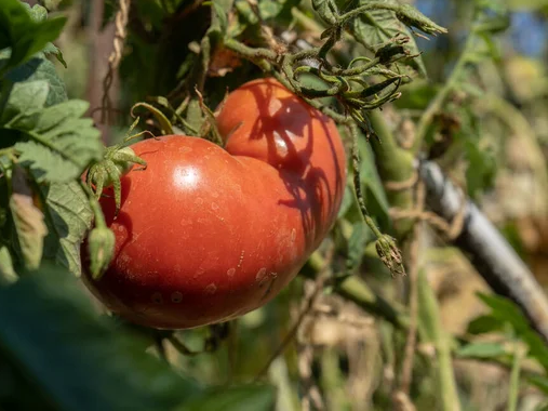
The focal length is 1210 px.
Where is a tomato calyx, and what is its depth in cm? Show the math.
Pixel: (112, 171)
Edges: (95, 196), (129, 147)
Span in the image = sqrt((129 - 95)**2 + (196 - 147)**2) = 60 px
Real span ~ 2.2 cm
Depth = focal length * real span / span in the image = 1210 * 2.2 / 60 = 44.4 cm
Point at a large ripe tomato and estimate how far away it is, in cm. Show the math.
Pixel: (224, 213)
Edges: (116, 313), (325, 118)
Span in the image = sqrt((325 - 116)**2 + (313 - 118)**2) = 286 px
Real span ~ 11.1 cm
Depth = focal length * real span / span in the image = 1210 * 11.1 / 286 = 47.0 cm
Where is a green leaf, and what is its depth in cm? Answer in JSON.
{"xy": [12, 24], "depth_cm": 40.1}
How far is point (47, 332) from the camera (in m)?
0.314
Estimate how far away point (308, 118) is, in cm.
51.3
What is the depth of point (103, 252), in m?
0.405
